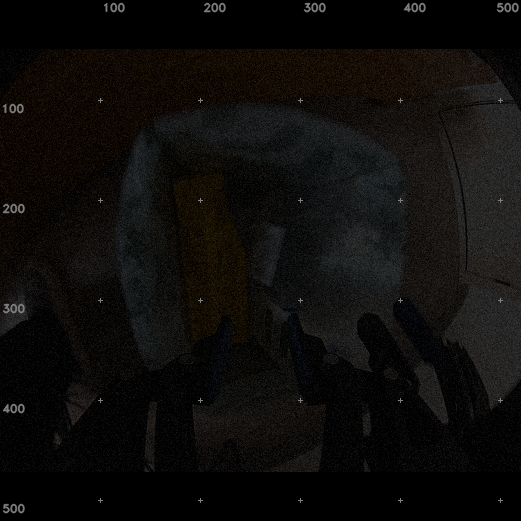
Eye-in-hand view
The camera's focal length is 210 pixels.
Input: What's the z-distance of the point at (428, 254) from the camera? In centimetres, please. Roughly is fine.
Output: It's 54 cm away.
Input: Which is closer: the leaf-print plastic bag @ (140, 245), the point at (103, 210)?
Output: I'd say the leaf-print plastic bag @ (140, 245).
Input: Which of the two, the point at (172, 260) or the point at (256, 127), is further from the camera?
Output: The point at (172, 260) is the more distant one.
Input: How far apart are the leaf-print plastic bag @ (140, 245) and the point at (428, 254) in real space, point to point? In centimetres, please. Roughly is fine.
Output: I'd say 78 cm.
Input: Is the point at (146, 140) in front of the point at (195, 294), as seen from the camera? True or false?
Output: True
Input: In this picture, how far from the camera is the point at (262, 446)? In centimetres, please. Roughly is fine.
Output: That's 47 cm.
